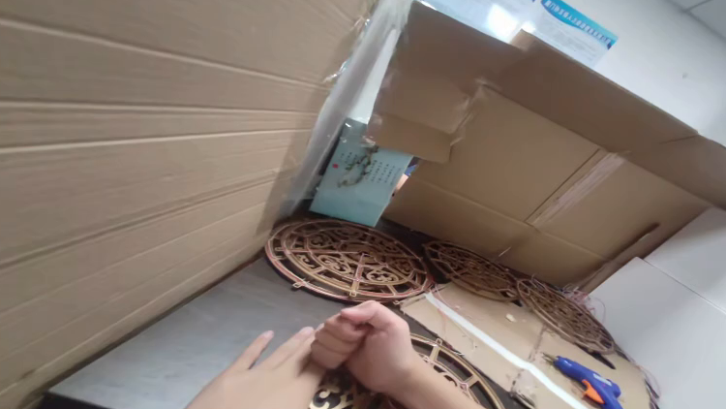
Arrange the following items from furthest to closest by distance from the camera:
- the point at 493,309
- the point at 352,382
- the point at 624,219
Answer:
the point at 624,219 → the point at 493,309 → the point at 352,382

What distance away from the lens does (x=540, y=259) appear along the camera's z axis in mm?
724

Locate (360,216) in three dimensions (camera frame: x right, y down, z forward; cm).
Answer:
(-0.1, 3.5, 67.8)

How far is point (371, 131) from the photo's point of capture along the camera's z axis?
60.7cm

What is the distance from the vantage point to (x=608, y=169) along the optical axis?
567mm

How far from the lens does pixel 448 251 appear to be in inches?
27.74

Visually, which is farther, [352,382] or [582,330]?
[582,330]

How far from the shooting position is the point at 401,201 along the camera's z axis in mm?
749

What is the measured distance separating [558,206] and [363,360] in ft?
1.99

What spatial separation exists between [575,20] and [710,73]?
3.228ft

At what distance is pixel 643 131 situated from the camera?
0.44 m

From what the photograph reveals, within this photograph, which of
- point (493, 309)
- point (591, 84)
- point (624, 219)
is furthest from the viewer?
point (624, 219)

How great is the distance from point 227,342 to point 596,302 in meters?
0.82

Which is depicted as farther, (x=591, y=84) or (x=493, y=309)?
(x=493, y=309)

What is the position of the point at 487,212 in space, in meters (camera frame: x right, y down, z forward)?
(0.301, 0.024, 0.707)

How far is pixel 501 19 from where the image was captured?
68.81 inches

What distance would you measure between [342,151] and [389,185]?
0.12 metres

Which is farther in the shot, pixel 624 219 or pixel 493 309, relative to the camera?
pixel 624 219

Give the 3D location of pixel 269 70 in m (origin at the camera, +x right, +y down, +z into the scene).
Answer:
(-0.066, -0.133, 0.267)

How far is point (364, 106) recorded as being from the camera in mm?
602

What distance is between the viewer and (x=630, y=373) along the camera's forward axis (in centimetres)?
44.0

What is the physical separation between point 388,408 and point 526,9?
7.864 ft

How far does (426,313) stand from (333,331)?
0.21 metres
